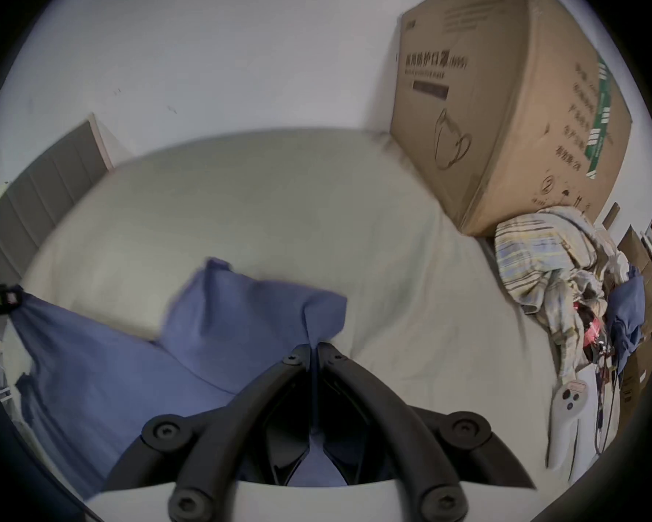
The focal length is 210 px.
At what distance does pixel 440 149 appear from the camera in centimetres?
36.0

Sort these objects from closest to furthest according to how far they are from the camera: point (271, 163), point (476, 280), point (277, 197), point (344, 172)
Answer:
point (476, 280) < point (277, 197) < point (344, 172) < point (271, 163)

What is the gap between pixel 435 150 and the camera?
0.378 m

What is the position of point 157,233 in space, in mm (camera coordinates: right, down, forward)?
(-300, -48, 290)

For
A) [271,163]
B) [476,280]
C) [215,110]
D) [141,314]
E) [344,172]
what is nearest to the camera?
[141,314]

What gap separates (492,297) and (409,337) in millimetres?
149

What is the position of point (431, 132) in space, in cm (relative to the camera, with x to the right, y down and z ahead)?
(25.0, -29.7, 38.6)

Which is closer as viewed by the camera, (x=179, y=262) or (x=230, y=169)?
(x=179, y=262)

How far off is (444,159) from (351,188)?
21.0 centimetres

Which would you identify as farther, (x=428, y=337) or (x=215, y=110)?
(x=215, y=110)

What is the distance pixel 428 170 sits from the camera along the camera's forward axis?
42.3 centimetres

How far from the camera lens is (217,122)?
2.160 ft

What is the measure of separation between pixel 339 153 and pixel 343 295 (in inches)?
16.43

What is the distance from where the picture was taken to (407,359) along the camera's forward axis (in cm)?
18.4

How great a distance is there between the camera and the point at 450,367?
0.175 metres

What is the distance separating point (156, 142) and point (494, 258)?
51.02 inches

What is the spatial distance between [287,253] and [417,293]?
6.72 inches

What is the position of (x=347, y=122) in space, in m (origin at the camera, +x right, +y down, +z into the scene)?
(0.090, -0.537, 0.692)

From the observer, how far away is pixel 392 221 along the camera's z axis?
31.8 cm

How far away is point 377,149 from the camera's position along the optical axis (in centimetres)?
54.0

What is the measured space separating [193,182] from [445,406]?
0.595m

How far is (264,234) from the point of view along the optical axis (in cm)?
28.8
